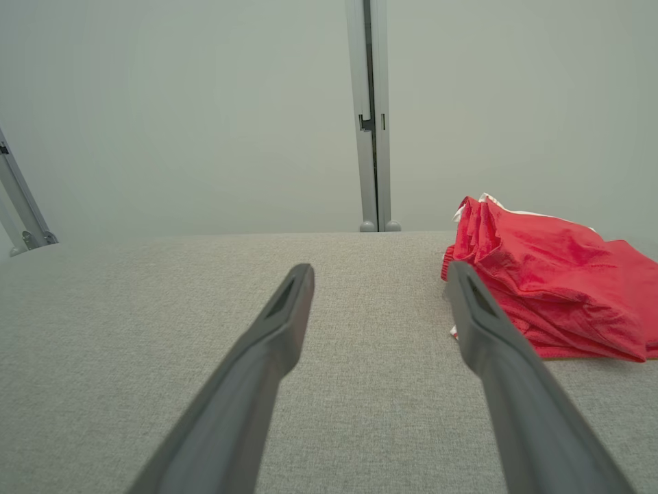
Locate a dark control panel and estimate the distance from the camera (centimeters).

not in view

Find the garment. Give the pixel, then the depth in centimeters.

x=567, y=296, 23.1 centimeters

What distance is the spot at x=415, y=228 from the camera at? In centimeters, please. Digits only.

86.7

